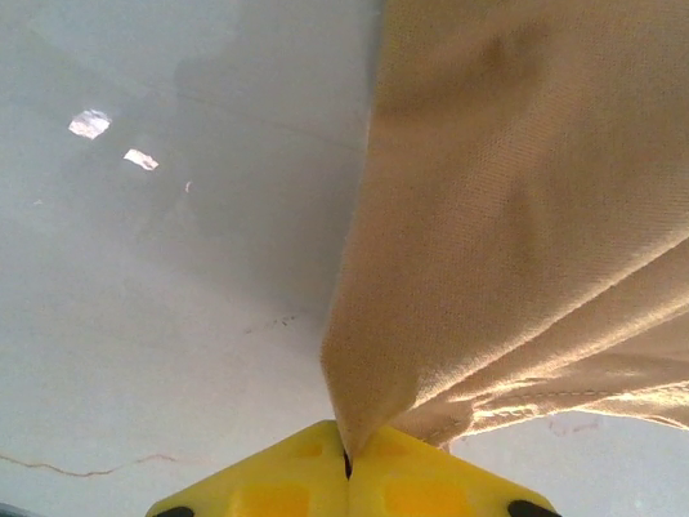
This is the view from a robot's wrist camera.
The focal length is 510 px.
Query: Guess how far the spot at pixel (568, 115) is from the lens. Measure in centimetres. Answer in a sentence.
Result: Looking through the camera, the spot at pixel (568, 115) is about 8.4 centimetres away.
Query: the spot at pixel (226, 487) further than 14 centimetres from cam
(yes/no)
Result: no
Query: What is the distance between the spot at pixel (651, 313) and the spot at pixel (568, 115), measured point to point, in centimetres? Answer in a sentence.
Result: As the crow flies, the spot at pixel (651, 313) to the spot at pixel (568, 115) is 4.6 centimetres.
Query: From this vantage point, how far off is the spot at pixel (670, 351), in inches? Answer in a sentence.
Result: Along the camera's viewing axis, the spot at pixel (670, 351) is 4.4 inches out.
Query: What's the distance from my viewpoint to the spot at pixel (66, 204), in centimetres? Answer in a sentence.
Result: Measured from the camera, the spot at pixel (66, 204) is 9.2 centimetres away.
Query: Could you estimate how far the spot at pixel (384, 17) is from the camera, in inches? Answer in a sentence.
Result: The spot at pixel (384, 17) is at a depth of 3.1 inches.
